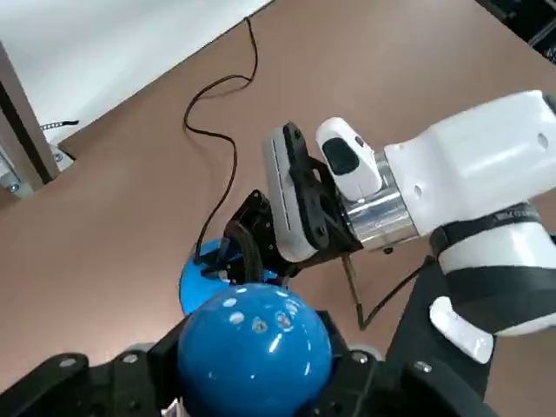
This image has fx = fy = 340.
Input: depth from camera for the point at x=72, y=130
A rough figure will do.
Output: About 46 centimeters.
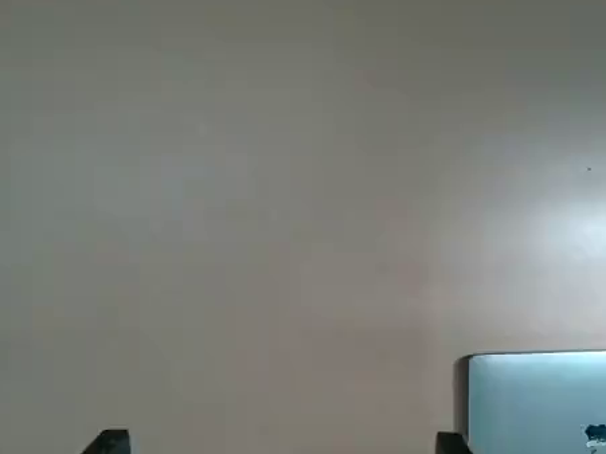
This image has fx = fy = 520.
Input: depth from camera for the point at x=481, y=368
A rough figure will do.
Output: About 58 centimeters.
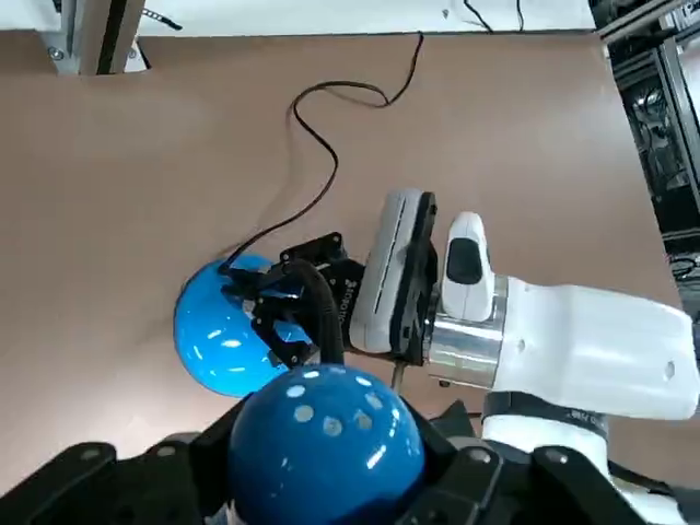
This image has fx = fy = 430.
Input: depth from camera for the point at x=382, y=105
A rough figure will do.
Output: About 60 centimeters.
